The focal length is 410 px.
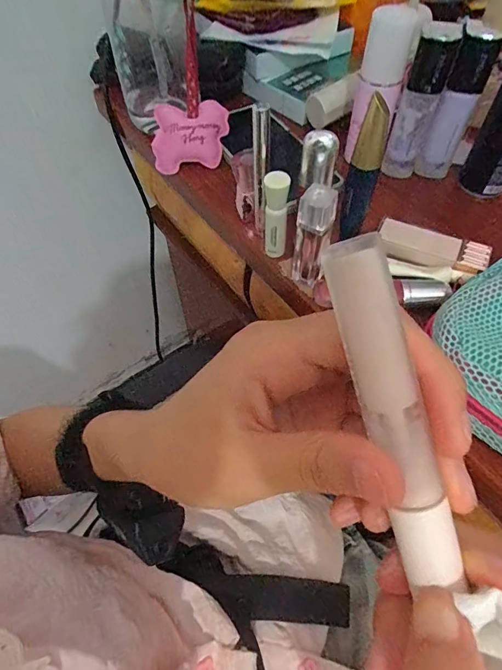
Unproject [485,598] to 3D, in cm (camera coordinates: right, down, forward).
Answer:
(5.8, 6.5, 10.2)

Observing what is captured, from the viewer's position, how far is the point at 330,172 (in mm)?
294

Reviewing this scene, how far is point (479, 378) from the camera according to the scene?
23.0cm

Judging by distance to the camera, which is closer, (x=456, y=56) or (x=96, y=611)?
(x=96, y=611)

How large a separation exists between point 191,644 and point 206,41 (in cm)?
53.6

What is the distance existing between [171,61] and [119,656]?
1.504ft

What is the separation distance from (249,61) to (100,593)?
0.503m

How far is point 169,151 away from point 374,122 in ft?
0.715

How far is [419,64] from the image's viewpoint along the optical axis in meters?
0.328

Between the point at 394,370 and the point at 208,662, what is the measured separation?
0.957 ft

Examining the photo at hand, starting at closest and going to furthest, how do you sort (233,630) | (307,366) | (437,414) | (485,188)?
(437,414) → (307,366) → (233,630) → (485,188)

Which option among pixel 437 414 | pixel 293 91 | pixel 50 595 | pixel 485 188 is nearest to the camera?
pixel 437 414

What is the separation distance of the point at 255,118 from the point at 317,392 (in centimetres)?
22.1

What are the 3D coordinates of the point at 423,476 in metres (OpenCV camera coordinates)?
(0.045, 0.037, 0.107)

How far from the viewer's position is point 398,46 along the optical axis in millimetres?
335

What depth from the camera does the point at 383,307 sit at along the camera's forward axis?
0.102m

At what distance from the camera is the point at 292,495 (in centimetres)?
41.8

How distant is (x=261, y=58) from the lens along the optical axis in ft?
1.446

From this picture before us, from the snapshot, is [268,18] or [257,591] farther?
[268,18]

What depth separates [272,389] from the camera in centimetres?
13.1

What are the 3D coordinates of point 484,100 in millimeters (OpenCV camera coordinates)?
(212, -213, 373)

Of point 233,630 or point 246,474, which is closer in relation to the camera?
point 246,474

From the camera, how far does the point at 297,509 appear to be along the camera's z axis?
412 mm
